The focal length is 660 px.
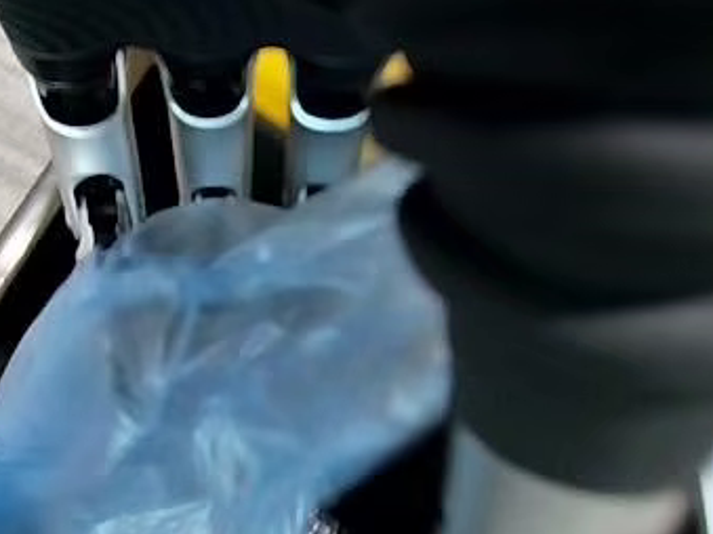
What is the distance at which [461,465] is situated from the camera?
82 millimetres

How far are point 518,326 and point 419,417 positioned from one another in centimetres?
7.7

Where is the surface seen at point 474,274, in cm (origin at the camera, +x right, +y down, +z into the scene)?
(1.0, 0.1, 6.0)

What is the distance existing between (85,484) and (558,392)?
8.9 cm

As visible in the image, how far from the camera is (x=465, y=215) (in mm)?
57

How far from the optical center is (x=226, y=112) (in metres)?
0.163

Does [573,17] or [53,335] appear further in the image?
[53,335]

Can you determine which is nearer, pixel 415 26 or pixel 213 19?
pixel 415 26

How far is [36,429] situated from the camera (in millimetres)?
116

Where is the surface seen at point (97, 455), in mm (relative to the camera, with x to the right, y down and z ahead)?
(-47, 34, 114)

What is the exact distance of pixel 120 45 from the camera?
9.7cm

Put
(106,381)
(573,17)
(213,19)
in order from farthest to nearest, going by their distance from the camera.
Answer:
1. (106,381)
2. (213,19)
3. (573,17)

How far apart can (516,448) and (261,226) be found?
71 millimetres

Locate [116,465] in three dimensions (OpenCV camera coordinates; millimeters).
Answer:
(-43, 36, 113)

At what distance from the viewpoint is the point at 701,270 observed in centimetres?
5.2

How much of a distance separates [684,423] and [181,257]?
0.292 feet

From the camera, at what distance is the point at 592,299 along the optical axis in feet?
0.184

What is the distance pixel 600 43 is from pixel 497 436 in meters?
0.043

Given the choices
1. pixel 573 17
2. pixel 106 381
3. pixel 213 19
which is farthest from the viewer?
pixel 106 381

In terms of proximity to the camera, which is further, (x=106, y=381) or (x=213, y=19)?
(x=106, y=381)

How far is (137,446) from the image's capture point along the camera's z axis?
11.3 cm

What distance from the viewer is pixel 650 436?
0.213 feet

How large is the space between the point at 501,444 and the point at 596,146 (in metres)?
0.038
